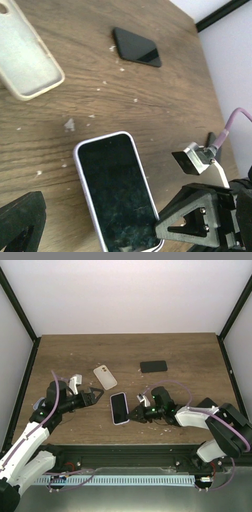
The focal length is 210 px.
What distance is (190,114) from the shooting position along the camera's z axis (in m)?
0.56

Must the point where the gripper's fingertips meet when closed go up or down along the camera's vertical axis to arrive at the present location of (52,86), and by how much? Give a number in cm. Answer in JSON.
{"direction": "up", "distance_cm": 9.0}

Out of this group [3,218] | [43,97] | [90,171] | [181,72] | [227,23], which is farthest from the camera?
[227,23]

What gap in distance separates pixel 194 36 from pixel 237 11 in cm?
18.3

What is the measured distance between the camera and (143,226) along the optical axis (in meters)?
0.24

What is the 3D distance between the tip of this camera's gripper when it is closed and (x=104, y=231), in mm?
154

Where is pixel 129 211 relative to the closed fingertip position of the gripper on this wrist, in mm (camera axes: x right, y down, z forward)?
(-2, 63, 142)

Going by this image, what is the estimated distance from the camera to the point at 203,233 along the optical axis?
0.806 ft

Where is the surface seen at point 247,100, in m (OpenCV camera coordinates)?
(0.438, -0.094, 0.714)

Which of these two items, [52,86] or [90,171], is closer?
[90,171]

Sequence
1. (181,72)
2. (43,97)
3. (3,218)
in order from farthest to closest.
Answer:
(181,72) → (43,97) → (3,218)

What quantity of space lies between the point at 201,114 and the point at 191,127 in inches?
3.75

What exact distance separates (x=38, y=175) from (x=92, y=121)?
11.4 centimetres

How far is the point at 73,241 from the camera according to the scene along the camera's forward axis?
253 millimetres

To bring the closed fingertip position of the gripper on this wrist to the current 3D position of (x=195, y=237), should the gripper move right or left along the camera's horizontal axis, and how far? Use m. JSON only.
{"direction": "right", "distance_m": 0.077}

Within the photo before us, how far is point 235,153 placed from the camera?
737mm

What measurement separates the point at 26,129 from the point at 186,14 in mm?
761

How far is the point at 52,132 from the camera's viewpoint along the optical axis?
0.28 m

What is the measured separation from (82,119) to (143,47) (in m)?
0.26

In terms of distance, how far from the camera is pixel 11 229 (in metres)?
0.07

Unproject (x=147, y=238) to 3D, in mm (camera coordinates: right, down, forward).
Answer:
(26, 132, 239)

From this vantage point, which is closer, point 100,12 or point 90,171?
point 90,171

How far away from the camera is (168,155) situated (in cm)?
43.5

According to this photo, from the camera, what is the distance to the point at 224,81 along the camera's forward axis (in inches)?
30.43

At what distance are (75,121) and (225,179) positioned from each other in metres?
0.23

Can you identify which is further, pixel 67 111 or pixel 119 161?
pixel 67 111

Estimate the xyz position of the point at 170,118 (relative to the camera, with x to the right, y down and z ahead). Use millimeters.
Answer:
(105, -18, 482)
